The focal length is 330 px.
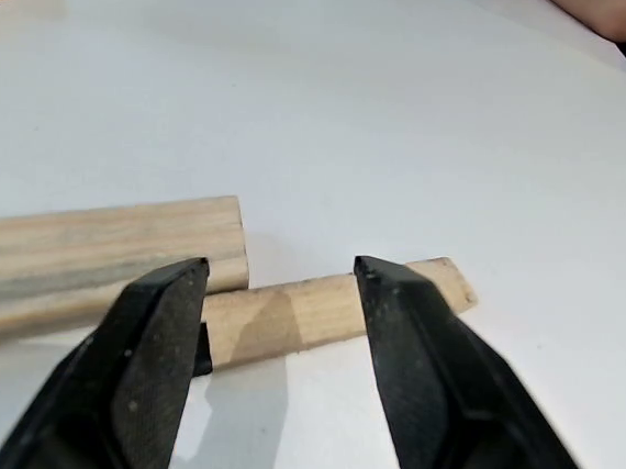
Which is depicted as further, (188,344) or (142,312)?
(188,344)

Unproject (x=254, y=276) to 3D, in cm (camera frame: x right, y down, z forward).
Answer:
(-2.4, 1.7, 13.6)

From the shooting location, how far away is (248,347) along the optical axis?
116 mm

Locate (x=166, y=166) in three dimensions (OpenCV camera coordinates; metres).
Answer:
(-0.071, -0.033, 0.158)

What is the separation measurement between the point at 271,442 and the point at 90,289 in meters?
0.079

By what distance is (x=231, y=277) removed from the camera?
0.415 feet

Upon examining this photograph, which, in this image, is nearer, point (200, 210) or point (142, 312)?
point (142, 312)

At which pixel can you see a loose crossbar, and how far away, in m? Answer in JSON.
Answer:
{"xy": [421, 287], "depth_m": 0.074}

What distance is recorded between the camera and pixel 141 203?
14.0 cm

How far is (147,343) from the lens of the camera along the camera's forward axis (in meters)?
0.061

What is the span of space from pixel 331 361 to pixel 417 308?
2.60 inches

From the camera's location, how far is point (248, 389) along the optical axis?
0.110 m

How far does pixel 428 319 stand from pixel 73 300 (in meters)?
0.109

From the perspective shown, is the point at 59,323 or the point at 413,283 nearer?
the point at 413,283

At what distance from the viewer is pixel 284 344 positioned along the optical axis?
120 millimetres

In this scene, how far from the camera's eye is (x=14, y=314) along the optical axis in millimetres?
98

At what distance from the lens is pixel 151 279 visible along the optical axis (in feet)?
0.248

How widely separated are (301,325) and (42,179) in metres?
0.126
